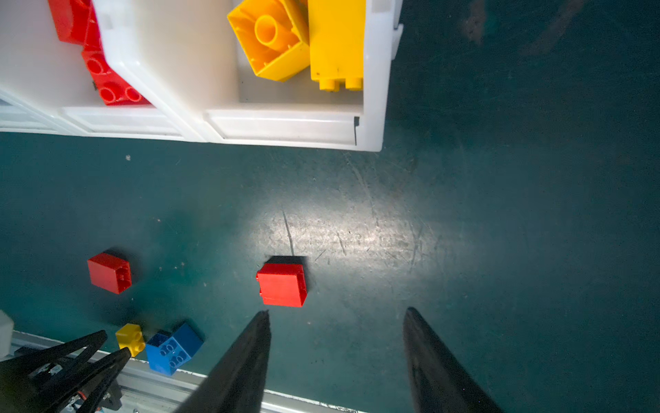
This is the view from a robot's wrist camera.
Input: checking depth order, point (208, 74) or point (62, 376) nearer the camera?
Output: point (208, 74)
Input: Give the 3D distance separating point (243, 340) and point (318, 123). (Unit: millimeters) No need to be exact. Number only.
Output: 102
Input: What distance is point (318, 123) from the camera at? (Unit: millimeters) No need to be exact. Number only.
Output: 132
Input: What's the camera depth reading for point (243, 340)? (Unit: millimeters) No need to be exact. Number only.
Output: 77
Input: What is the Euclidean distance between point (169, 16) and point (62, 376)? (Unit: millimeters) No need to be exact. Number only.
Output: 316
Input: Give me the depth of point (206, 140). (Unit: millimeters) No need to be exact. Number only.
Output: 160
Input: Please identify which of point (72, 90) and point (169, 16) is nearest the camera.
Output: point (169, 16)
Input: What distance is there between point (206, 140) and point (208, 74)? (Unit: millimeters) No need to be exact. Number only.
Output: 40
